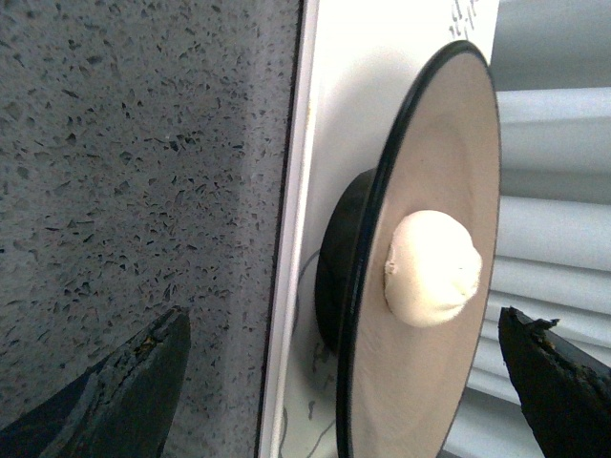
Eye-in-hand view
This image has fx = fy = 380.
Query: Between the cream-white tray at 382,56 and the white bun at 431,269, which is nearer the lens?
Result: The white bun.
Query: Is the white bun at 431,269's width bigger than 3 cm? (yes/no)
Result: Yes.
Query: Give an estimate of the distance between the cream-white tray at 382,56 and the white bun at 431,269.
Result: About 0.119 m.
